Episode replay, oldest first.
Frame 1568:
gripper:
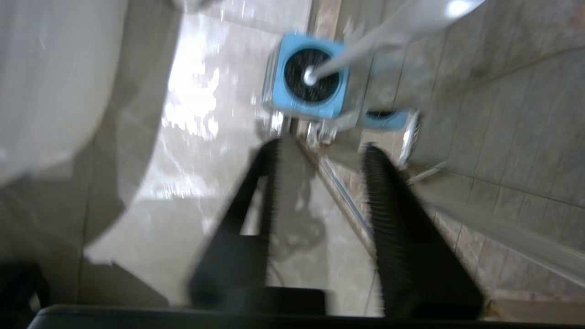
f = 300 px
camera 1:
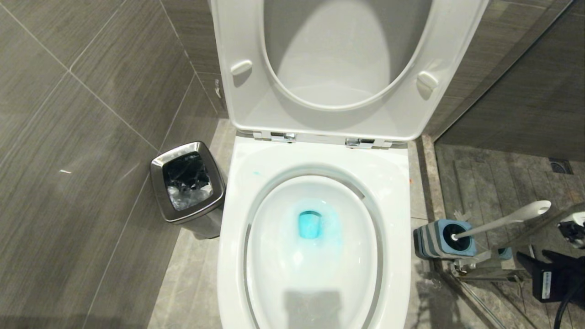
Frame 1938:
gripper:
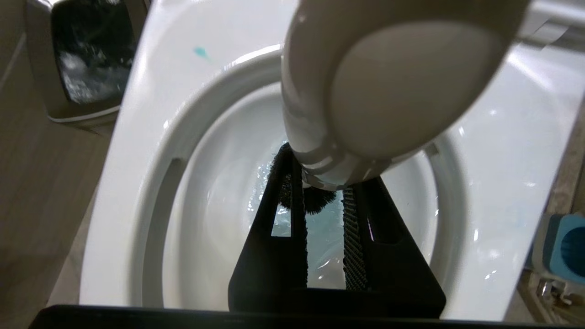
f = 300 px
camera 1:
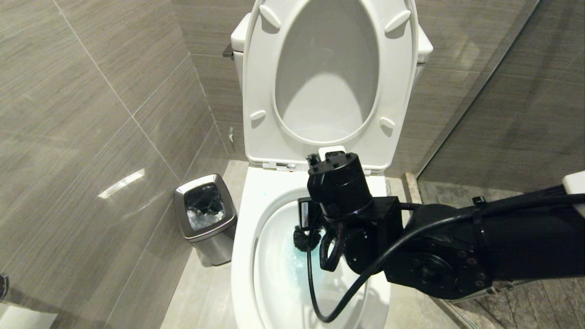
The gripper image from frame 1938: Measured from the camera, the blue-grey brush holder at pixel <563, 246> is 46.3 centimeters away.
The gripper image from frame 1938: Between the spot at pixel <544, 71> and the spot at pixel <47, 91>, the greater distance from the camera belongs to the spot at pixel <47, 91>.
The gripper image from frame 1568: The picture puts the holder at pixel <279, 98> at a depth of 39.3 centimeters.
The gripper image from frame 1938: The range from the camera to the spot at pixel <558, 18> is 22.1 centimeters.
